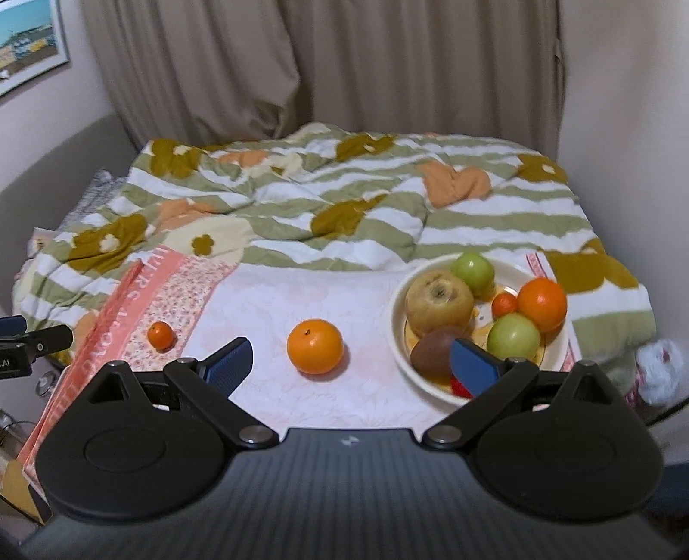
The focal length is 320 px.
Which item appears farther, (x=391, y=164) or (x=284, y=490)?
(x=391, y=164)

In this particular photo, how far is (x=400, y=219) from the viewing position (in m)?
0.763

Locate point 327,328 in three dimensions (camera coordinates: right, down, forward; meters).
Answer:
(-0.022, 0.063, 0.318)

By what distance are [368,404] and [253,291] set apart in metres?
0.227

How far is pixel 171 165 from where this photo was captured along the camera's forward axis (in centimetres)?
102.8

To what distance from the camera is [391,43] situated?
3.548ft

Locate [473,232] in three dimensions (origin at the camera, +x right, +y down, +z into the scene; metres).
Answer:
(0.311, -0.081, 0.760)

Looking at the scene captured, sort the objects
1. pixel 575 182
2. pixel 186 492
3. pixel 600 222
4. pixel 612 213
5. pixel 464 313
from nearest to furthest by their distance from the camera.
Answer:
pixel 186 492
pixel 464 313
pixel 612 213
pixel 600 222
pixel 575 182

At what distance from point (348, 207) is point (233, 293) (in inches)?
18.52

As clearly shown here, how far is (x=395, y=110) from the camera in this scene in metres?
1.305

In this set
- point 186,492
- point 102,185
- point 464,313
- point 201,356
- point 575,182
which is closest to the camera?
point 186,492

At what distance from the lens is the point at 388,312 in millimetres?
335

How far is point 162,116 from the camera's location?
131.9cm

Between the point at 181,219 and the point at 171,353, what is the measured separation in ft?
2.175

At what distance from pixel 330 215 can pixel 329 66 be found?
788 millimetres

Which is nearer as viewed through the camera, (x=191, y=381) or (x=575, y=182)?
(x=191, y=381)

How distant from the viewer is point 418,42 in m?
1.051

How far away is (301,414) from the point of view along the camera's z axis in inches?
11.53

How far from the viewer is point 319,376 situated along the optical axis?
324 millimetres

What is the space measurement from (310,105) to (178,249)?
0.893 m

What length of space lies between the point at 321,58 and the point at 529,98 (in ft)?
3.008

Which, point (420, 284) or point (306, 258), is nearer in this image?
point (420, 284)

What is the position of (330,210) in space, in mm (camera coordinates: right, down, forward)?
(-49, -144, 846)
